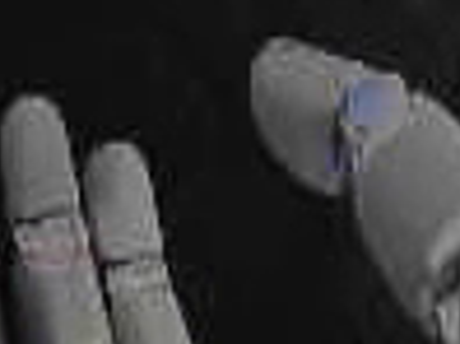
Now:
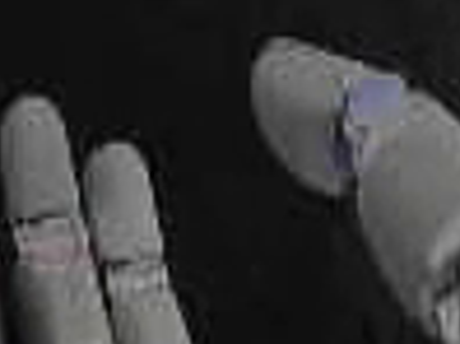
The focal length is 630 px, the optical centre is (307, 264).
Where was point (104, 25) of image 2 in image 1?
[89, 31]
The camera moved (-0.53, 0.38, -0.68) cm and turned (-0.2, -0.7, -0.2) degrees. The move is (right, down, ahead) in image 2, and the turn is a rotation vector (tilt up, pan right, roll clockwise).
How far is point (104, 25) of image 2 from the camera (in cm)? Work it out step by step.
Match in image 1: (89, 31)
Lens distortion: too large to triangulate
Depth ≈ 63.4 cm
